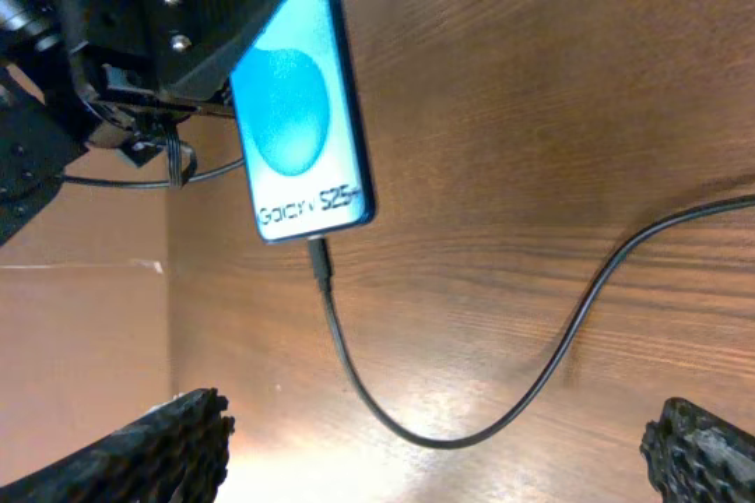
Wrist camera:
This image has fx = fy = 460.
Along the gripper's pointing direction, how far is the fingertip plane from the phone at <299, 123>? Around 12.2 centimeters forward.
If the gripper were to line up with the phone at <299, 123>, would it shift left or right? I'd say left.
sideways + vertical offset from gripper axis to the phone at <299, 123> Go 6.1 centimeters left and 4.0 centimeters up.
